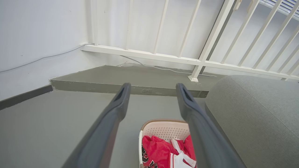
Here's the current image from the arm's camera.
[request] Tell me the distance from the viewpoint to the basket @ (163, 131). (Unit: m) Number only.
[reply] 0.507
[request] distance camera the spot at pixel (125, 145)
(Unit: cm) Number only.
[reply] 49.9
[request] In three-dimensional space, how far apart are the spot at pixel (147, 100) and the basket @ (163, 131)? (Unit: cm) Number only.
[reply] 27.3
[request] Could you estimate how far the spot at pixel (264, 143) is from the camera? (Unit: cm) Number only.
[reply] 36.4
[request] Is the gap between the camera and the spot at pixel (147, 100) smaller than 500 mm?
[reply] no
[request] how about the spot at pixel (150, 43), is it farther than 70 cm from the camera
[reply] yes
